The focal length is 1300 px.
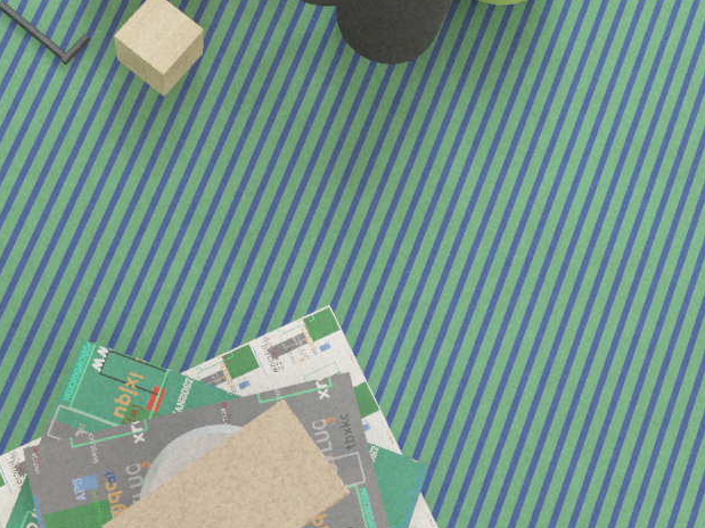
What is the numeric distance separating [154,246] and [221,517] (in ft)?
1.004

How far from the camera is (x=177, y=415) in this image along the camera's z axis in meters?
0.698

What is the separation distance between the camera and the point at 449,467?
757mm

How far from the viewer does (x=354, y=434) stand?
0.708 m

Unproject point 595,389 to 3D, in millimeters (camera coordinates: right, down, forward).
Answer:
(145, 75, 778)

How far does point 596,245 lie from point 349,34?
199mm

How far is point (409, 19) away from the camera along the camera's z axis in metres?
0.742

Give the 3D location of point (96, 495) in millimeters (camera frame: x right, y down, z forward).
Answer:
(-136, 123, 684)

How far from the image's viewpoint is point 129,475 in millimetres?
688

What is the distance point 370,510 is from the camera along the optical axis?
70.0 centimetres

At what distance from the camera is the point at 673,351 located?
790 millimetres

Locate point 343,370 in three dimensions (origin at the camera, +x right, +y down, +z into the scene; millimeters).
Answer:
(-5, 61, 740)

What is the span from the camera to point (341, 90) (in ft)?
2.625

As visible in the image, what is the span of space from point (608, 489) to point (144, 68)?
0.369 m

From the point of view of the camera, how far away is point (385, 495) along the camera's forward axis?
71.4 cm
